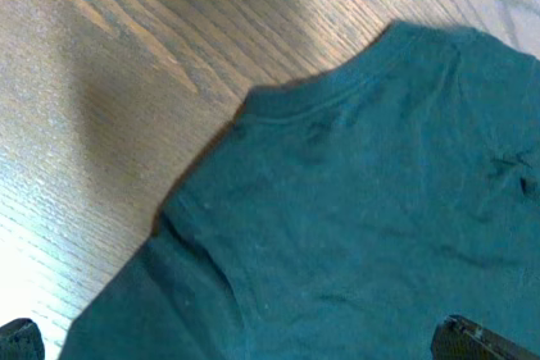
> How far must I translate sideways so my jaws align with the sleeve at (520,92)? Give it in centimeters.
27.6cm right
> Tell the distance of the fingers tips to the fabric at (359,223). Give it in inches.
10.2in
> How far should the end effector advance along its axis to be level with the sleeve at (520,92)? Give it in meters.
0.338m
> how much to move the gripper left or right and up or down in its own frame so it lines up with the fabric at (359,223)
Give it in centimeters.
9.7cm right, 9.8cm down
